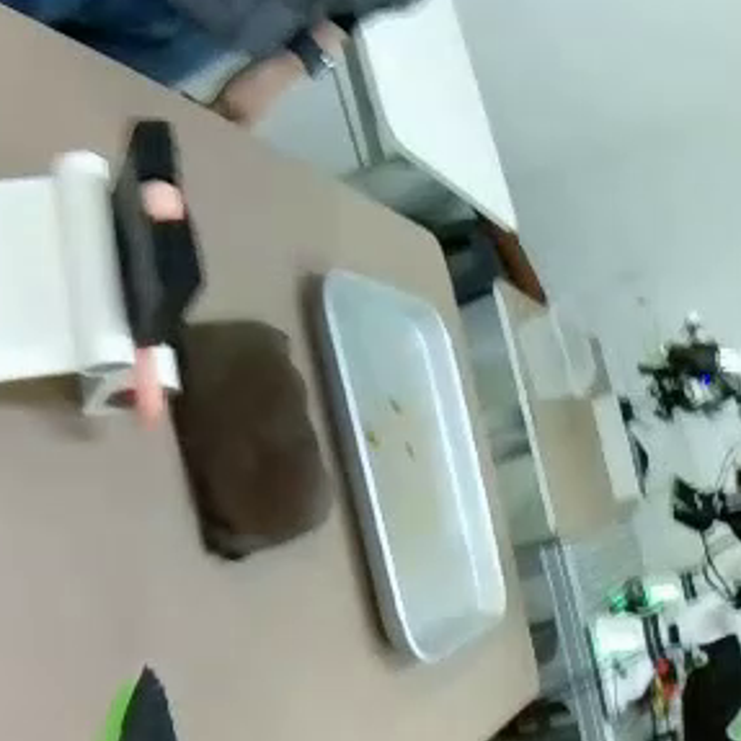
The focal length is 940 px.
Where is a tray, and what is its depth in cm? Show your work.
Pixel: (391, 362)
Edge pixels: (368, 279), (457, 648)
Span in the image = sqrt((457 - 368)^2 + (648 - 279)^2) = 380 px
Physical span ≈ 36.7 cm
Depth = focal length * physical span / span in the image = 940 * 36.7 / 380 = 90.8 cm
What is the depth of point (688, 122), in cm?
368.9
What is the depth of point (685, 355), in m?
1.998
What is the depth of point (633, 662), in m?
2.031
